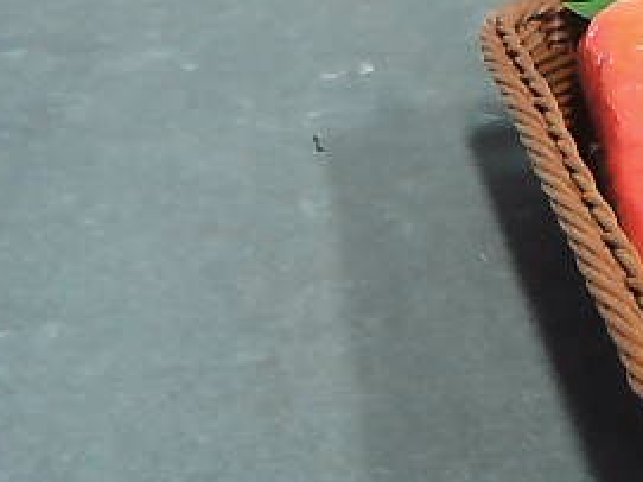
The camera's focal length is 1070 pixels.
<question>Work out how far the spot at pixel (48, 400) is from the camera's viewpoint. Measure in millimeters.</question>
<answer>337</answer>
<question>Work out how far the spot at pixel (157, 278) is from the camera's viewpoint. Measure in millimeters.</question>
<answer>393</answer>
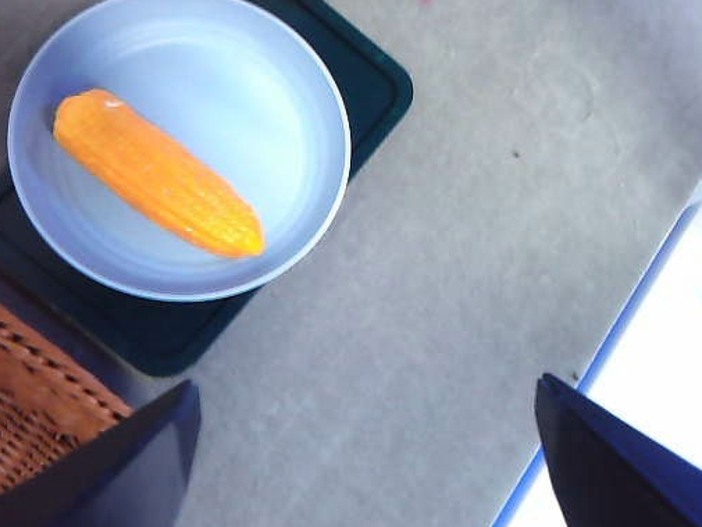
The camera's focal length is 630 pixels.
<question>Work out how far the yellow-orange corn @ (159, 174) is from the camera's viewpoint. Measure in millimeters.</question>
<answer>370</answer>
<question>Work out how far the light-blue plate @ (264, 75) is from the camera's viewpoint. Measure in millimeters.</question>
<answer>437</answer>
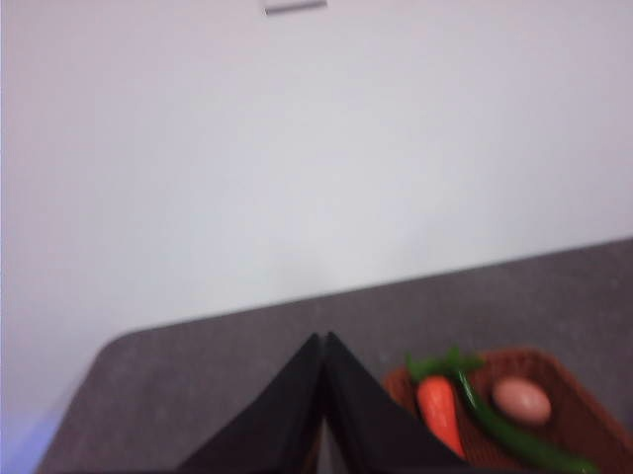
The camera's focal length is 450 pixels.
<question>Work out how far the spot at pixel (550, 351) is from the camera's viewpoint. Measure in millimeters.</question>
<answer>605</answer>
<question>Work out how far the green pepper @ (514, 438) is from the camera's viewpoint. Measure in millimeters.</question>
<answer>444</answer>
